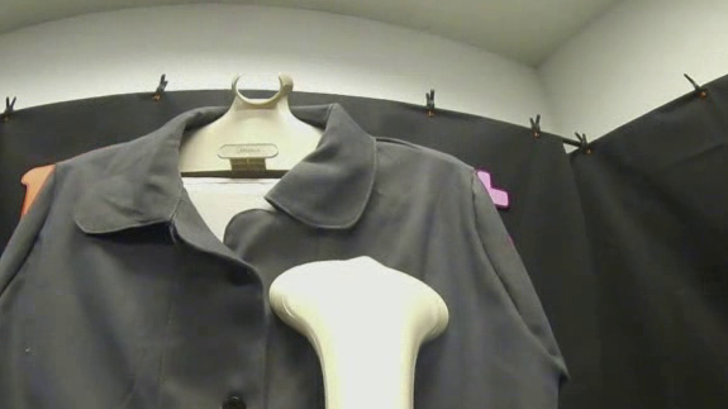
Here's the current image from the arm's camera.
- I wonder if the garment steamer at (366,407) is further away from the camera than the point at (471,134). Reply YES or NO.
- NO
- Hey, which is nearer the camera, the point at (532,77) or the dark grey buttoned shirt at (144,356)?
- The dark grey buttoned shirt at (144,356)
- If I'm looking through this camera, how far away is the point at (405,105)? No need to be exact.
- Roughly 136cm
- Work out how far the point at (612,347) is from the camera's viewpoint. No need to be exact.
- Roughly 103cm
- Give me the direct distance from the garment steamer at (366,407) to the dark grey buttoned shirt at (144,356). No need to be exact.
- Roughly 17cm
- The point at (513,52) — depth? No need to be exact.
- Roughly 268cm
